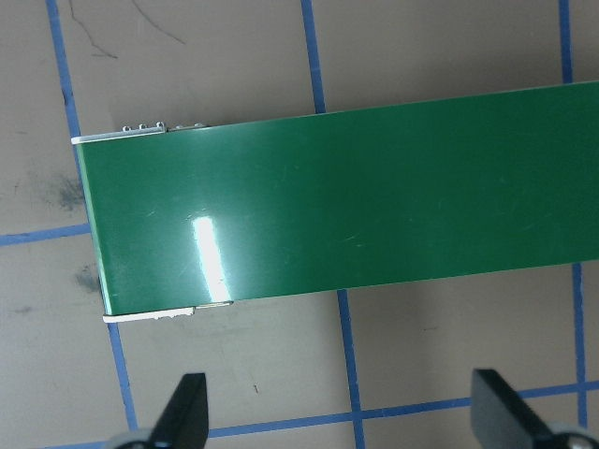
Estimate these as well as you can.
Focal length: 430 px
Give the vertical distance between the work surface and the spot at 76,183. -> 0.0 cm.
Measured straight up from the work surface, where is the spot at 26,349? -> 0.0 cm.
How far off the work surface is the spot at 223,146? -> 6.7 cm.
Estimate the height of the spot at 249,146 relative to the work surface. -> 6.7 cm.
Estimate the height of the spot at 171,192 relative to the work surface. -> 6.8 cm.
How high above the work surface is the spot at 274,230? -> 6.8 cm.
